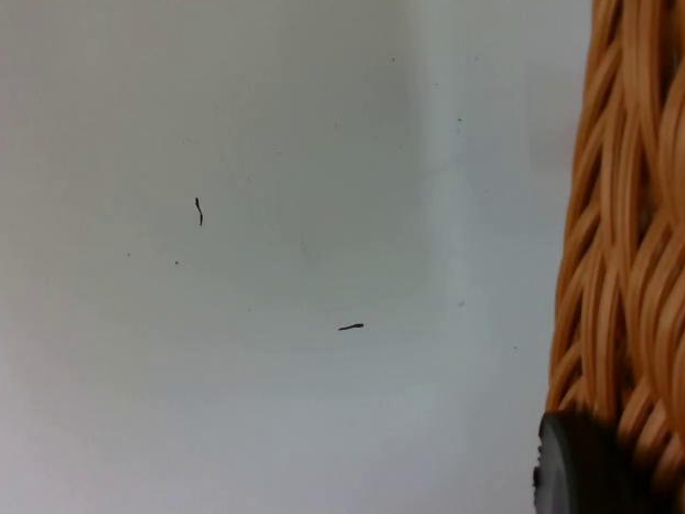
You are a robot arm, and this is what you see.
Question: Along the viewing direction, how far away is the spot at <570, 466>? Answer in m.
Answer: About 0.118 m

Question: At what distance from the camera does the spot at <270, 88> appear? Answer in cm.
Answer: About 33.3 cm

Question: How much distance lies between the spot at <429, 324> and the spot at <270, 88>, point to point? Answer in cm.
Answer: About 15.4 cm

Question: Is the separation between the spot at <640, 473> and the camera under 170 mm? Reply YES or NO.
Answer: YES

